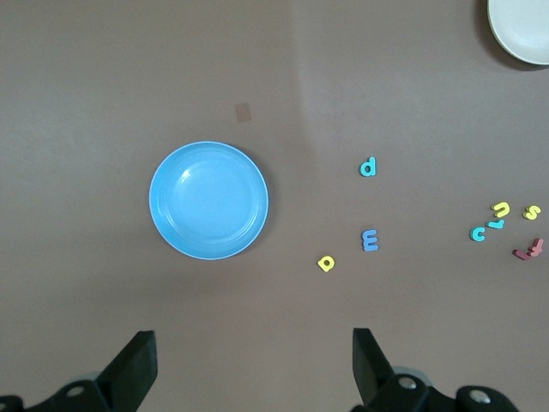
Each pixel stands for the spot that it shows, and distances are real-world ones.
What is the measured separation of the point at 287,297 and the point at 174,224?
239 mm

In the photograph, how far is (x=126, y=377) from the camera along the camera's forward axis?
0.394ft

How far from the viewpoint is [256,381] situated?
62.6 centimetres

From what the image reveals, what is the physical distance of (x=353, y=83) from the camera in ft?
1.80

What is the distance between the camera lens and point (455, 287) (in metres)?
0.60

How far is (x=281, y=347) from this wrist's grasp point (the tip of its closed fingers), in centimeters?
49.1

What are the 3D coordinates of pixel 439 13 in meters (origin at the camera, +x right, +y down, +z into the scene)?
(0.263, -0.318, 0.534)

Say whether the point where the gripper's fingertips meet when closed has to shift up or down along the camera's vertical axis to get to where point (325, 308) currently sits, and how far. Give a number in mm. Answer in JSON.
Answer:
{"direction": "down", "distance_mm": 118}

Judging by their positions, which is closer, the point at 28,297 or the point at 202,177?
the point at 202,177

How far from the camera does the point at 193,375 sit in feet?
2.05

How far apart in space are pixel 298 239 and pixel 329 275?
0.283 feet

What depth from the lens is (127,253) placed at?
592 millimetres

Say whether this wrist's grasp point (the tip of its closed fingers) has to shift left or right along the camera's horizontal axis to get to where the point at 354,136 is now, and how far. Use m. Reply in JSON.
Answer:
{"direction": "right", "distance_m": 0.141}

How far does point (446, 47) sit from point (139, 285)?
66.7 cm

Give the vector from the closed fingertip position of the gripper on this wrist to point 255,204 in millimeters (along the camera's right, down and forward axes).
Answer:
(-27, -71, 405)

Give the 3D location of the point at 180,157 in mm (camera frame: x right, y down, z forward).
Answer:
(-160, -87, 551)

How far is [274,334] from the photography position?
61.2 centimetres

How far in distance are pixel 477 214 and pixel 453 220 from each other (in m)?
0.04

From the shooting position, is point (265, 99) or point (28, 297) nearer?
point (265, 99)

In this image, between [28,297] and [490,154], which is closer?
[490,154]

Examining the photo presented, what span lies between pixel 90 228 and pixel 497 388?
0.81 m

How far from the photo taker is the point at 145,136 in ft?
1.85

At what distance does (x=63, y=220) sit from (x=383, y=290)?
1.914 feet

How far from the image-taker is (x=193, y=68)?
0.55 m

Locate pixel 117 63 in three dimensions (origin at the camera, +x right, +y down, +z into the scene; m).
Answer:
(-0.264, -0.242, 0.547)
